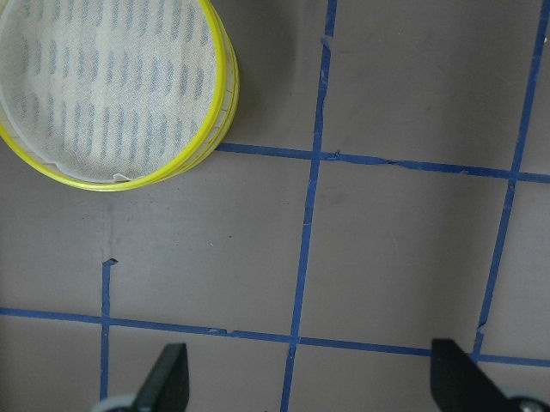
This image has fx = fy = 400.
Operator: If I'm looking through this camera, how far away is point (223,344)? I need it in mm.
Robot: 516
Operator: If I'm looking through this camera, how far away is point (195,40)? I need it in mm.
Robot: 367
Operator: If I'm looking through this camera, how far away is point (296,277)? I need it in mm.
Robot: 498
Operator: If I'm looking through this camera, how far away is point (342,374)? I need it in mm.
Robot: 520
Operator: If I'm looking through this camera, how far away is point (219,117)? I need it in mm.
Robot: 363
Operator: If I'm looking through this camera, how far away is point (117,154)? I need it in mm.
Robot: 387
